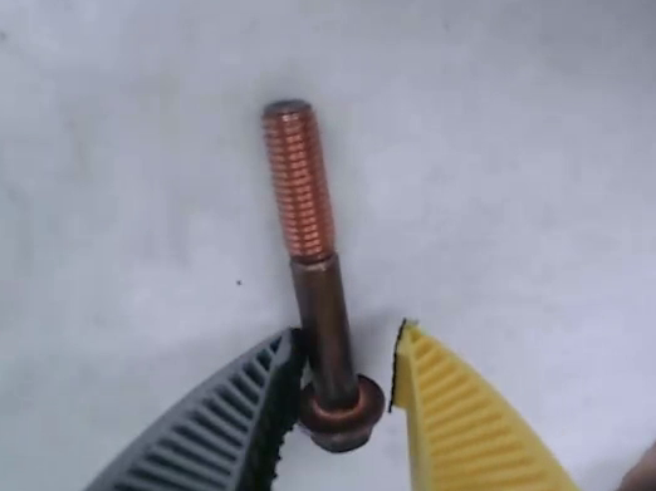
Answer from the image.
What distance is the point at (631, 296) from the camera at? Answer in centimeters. Close to 14.3 centimeters.
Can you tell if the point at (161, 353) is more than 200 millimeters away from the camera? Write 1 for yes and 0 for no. 0
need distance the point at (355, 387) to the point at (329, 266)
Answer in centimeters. 3.0 centimeters or so.
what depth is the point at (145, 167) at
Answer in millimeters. The point at (145, 167) sits about 109 millimeters away.
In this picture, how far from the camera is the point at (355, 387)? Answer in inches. Looks like 5.1 inches.
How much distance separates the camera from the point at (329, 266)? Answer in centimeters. The camera is 12.1 centimeters from the point at (329, 266).
